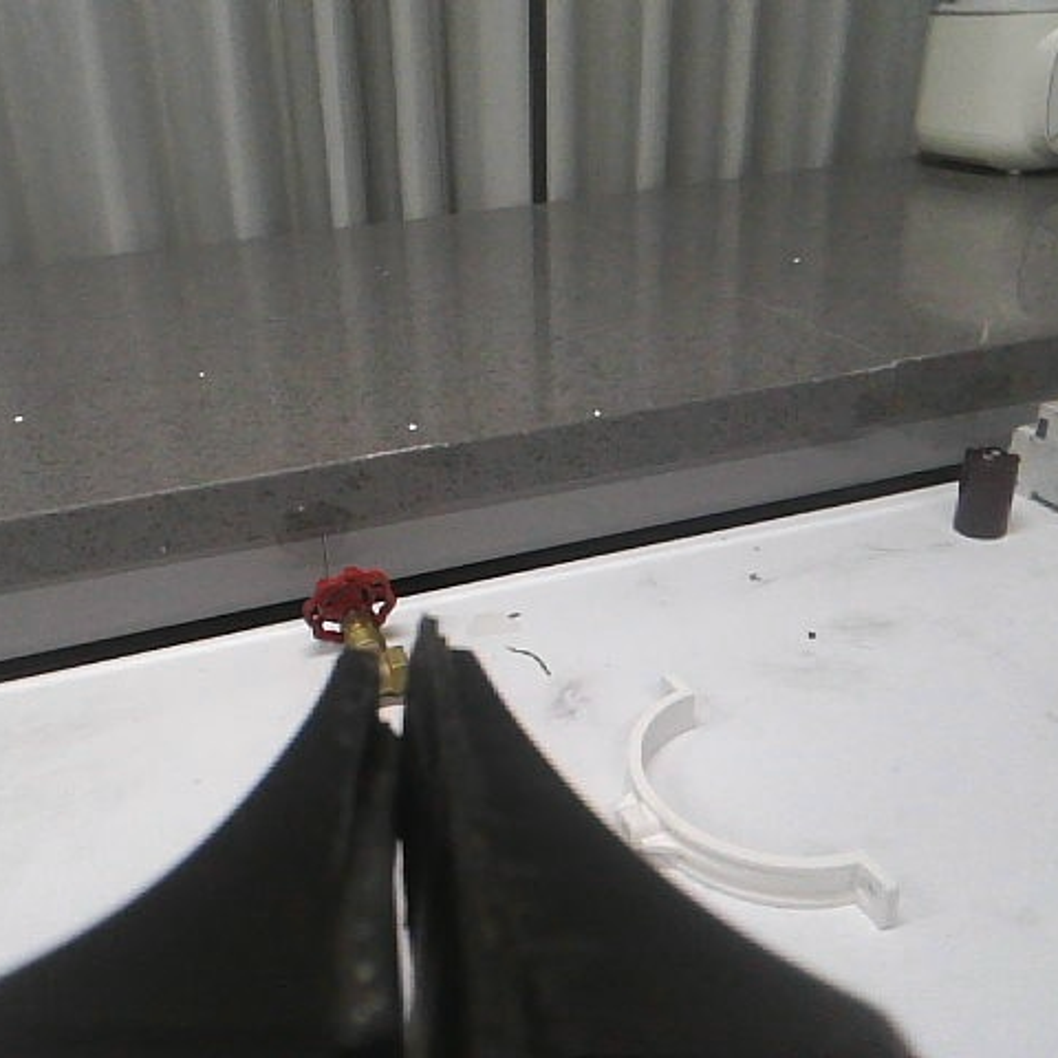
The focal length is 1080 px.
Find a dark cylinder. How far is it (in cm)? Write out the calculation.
Position in the image: (990, 468)
Edge pixels: (977, 536), (993, 449)
Size in the image = sqrt((993 - 977)^2 + (536 - 449)^2) = 88 px
Physical size: about 5.5 cm
Depth = focal length * physical size / size in the image = 1080 * 5.5 / 88 = 67.5 cm
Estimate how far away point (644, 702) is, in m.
0.544
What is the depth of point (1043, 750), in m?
0.489
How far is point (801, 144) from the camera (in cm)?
140.7
